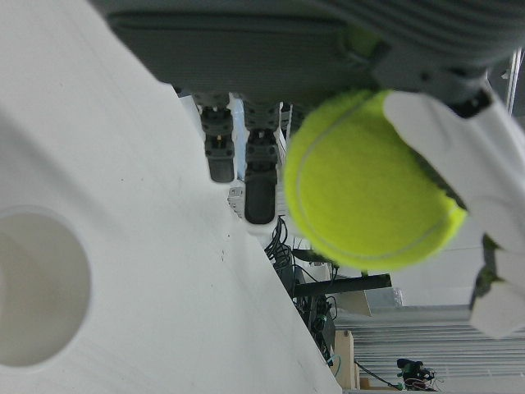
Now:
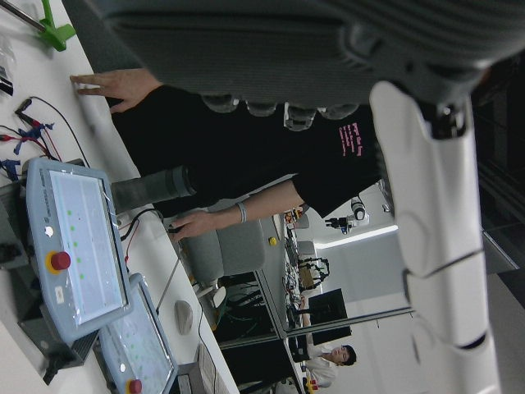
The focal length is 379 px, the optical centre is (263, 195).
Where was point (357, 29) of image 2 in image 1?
on the gripper
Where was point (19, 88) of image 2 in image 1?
out of view
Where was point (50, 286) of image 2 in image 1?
out of view
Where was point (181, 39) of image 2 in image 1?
on the gripper
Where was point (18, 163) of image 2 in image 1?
out of view
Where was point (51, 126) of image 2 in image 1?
out of view
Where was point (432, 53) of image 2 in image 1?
on the gripper
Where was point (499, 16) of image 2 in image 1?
on the gripper
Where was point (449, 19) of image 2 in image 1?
on the gripper
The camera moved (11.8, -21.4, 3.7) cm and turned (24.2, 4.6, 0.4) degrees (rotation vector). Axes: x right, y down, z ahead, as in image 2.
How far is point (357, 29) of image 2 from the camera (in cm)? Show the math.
In image 1: it moves with the camera, so can't triangulate
Depth ≈ 7.6 cm
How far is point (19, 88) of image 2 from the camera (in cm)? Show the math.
In image 1: out of view, so can't triangulate
Depth ≈ 69.2 cm
